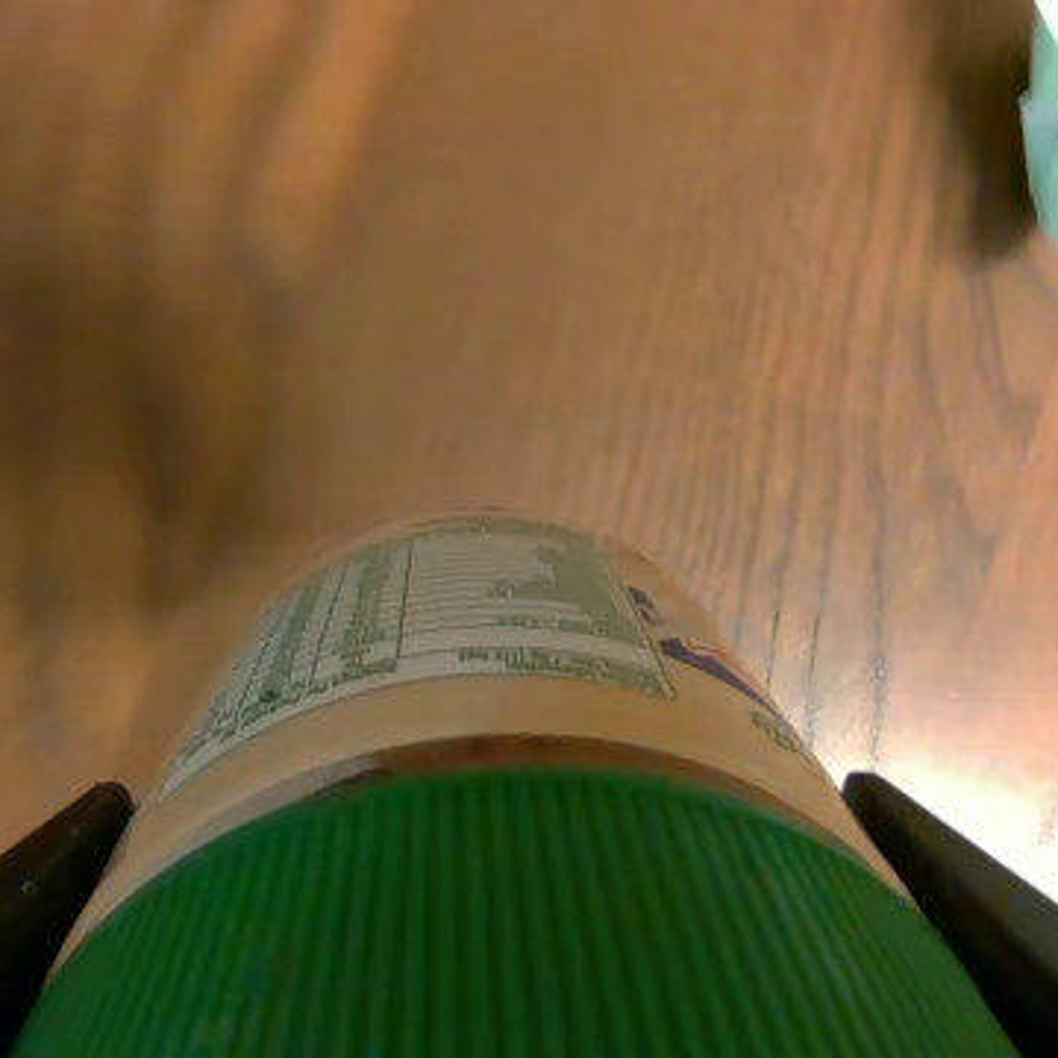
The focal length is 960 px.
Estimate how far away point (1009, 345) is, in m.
0.242
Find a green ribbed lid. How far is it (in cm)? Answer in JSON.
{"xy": [527, 909], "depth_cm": 5.2}
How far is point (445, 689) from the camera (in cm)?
7.0
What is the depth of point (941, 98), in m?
0.242
